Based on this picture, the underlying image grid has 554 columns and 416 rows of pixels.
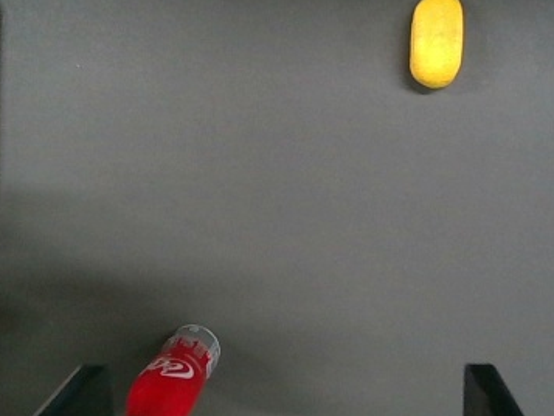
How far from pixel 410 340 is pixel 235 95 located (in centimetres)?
29.5

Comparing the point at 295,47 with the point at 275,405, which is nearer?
the point at 295,47

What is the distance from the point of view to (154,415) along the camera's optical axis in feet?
1.532

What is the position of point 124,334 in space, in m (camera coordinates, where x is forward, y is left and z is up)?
(0.619, 0.151, -0.126)

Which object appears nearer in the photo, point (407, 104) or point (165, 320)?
point (407, 104)

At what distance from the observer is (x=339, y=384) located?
23.85 inches

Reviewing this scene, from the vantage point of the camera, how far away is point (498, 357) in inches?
23.11

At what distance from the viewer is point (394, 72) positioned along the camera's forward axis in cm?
55.6

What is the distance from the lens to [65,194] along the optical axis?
0.604m

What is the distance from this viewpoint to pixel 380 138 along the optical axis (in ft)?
1.858

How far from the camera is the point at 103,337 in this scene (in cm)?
62.2

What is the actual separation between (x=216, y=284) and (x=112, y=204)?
0.129 m

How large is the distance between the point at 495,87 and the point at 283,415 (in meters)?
0.386

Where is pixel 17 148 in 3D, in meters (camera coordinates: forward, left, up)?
(0.601, 0.253, 0.060)

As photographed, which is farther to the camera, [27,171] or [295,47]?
[27,171]

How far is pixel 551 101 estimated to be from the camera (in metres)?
0.546

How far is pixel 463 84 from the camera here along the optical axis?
1.810ft

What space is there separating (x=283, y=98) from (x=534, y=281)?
11.93 inches

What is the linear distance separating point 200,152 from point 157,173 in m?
0.047

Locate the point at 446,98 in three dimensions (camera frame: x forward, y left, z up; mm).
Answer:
(555, -161, 104)

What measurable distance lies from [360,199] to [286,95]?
0.404ft
